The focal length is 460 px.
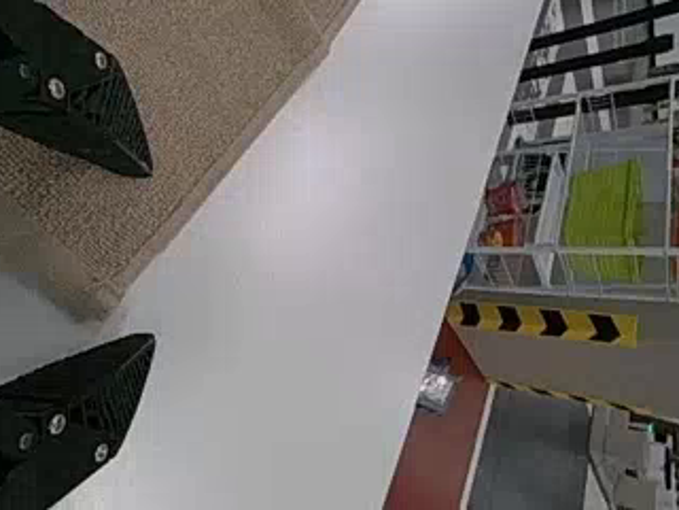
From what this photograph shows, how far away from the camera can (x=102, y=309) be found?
0.175 metres

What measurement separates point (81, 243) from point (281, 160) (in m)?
0.121

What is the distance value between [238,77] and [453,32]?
0.959 feet

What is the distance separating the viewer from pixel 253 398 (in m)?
0.246

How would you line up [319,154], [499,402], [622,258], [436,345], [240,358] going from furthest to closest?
[499,402]
[436,345]
[622,258]
[319,154]
[240,358]

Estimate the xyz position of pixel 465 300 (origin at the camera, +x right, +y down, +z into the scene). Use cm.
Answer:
(61.1, 22.2, 226.7)

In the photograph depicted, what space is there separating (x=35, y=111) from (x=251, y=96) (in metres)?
0.123

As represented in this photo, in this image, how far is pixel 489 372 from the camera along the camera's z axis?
8.910 feet

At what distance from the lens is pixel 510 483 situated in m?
3.154

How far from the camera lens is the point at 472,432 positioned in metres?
2.675

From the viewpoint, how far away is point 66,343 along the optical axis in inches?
6.73

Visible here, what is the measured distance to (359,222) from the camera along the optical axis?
0.323 m

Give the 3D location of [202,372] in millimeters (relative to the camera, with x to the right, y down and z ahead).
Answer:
(-66, 57, 220)

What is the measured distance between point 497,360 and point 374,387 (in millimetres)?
2388

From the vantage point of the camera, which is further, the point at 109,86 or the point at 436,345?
the point at 436,345

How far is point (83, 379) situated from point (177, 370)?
71mm

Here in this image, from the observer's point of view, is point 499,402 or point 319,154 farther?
point 499,402

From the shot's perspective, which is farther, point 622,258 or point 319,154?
point 622,258

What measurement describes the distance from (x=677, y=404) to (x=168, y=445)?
259.2 centimetres

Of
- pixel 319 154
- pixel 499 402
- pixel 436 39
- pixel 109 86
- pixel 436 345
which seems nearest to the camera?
pixel 109 86

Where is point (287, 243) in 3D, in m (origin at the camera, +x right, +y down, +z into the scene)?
(-0.030, -0.007, 0.266)

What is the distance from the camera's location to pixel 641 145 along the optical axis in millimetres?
1746

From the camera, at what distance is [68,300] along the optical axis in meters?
0.170
